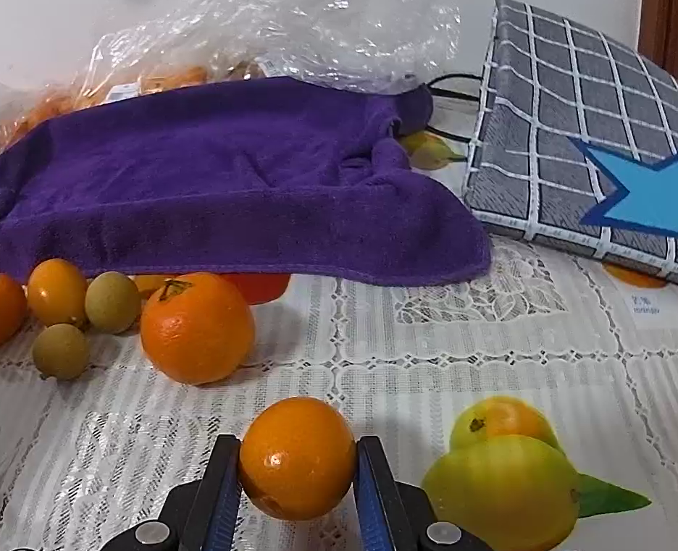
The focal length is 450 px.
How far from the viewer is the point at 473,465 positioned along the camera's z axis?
0.434 ft

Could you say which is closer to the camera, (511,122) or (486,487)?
(486,487)

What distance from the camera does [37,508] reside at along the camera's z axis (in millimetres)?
118

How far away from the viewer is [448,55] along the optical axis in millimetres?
318

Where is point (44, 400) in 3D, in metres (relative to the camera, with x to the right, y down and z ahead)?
(-0.127, 0.051, 0.158)

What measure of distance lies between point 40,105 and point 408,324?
1.680 feet

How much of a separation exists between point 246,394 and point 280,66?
0.31m

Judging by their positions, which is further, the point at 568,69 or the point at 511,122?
the point at 568,69

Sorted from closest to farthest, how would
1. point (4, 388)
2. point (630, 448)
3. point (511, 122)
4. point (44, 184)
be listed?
point (630, 448) → point (4, 388) → point (511, 122) → point (44, 184)

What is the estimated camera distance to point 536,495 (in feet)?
0.40

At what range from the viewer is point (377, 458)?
3.87 inches

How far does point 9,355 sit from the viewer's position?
0.18 metres

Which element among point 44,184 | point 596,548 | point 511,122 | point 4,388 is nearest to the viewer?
point 596,548

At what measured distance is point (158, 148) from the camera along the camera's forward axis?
336mm

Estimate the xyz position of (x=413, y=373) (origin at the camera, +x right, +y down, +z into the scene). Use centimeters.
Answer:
(2.8, 3.6, 16.4)

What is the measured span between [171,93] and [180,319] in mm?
294

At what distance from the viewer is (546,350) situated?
168 mm

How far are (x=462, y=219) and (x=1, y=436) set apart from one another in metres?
0.23

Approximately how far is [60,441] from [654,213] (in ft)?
1.03

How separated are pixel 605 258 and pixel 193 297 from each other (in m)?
0.20

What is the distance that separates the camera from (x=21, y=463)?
13.2 centimetres

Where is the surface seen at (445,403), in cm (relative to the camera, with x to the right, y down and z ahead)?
(3.9, 4.5, 15.3)

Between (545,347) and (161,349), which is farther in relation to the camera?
(545,347)
